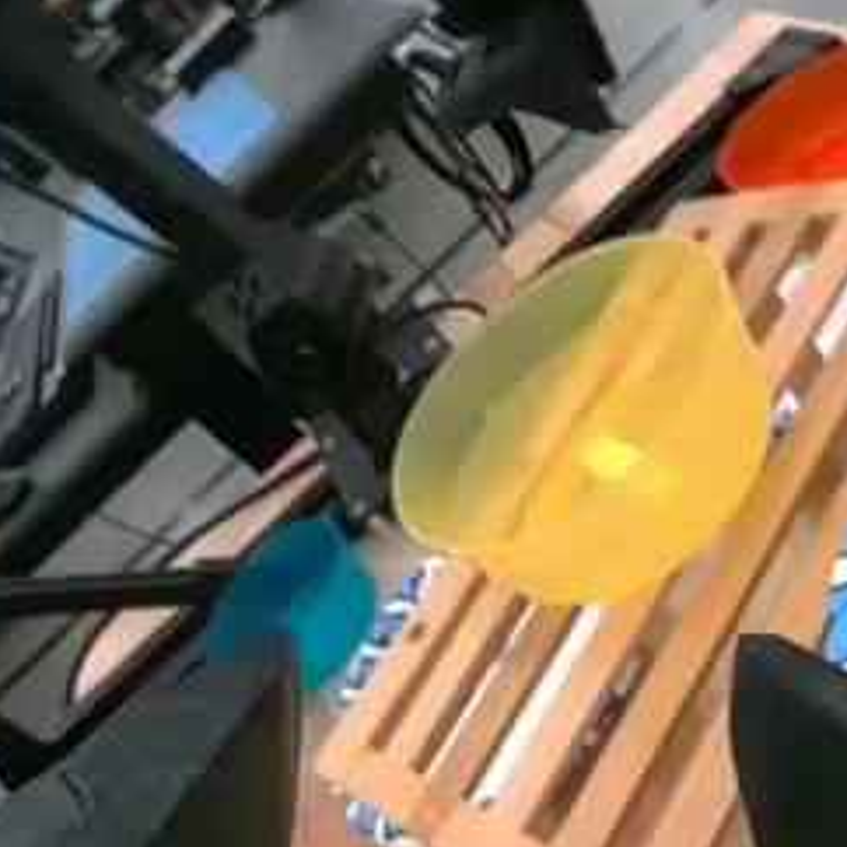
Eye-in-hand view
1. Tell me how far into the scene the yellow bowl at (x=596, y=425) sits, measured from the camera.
Somewhere near 14.4 in.
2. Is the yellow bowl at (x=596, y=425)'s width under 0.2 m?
Yes
